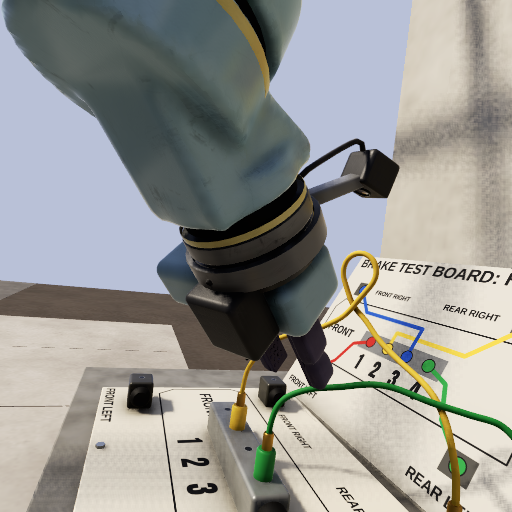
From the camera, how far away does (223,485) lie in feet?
1.180

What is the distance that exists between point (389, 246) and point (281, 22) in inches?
31.61

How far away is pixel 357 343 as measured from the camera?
610 millimetres

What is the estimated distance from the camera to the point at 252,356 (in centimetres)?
17.0

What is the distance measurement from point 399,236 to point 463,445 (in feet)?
1.705

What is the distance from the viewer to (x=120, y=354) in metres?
3.445

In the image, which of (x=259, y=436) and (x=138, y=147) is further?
(x=259, y=436)

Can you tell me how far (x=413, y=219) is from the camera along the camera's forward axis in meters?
0.800

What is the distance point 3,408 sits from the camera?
2.180 meters

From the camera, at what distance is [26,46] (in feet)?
0.403

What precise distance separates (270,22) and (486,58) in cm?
74.1

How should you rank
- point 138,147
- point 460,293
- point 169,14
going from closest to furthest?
1. point 169,14
2. point 138,147
3. point 460,293

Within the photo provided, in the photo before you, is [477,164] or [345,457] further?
[477,164]

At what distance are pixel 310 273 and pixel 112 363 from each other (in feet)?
11.076

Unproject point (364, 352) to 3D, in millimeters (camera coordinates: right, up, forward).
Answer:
(171, -152, 585)

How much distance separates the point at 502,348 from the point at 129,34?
478 millimetres

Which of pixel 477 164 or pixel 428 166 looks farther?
pixel 428 166

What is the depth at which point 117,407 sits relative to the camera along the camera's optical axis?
0.496m

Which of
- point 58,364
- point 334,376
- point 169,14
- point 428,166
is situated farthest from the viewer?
point 58,364

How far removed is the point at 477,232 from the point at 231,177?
0.644 meters

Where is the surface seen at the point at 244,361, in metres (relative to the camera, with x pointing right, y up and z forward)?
(-0.115, -1.053, 3.714)

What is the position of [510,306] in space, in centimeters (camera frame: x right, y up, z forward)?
(30.4, -6.0, 44.4)

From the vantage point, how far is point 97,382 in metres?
0.616
